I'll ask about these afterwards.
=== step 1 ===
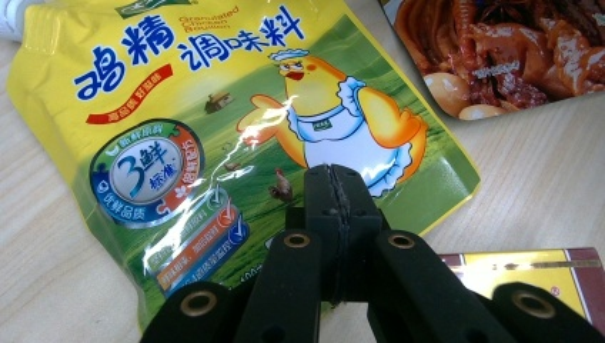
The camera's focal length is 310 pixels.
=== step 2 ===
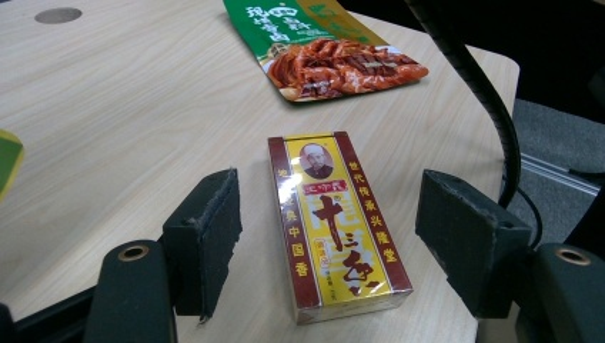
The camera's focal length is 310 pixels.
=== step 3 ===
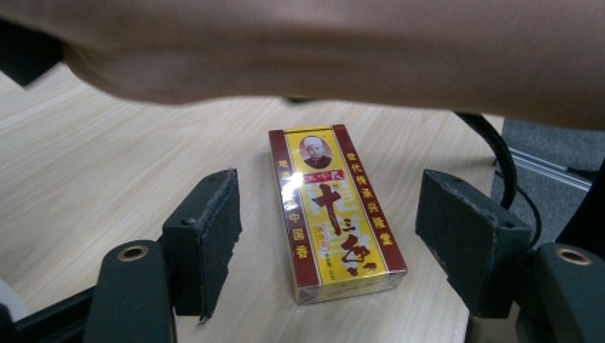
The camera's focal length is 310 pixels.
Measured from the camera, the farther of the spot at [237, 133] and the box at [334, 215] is the spot at [237, 133].
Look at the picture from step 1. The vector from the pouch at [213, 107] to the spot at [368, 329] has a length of 0.10 meters.
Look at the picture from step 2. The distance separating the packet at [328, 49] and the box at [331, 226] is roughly 0.23 meters.
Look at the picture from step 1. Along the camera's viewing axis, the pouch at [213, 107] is 0.12 meters out.
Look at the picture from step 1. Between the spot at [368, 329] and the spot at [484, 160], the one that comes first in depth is the spot at [368, 329].
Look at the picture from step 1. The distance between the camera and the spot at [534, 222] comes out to 0.13 meters.
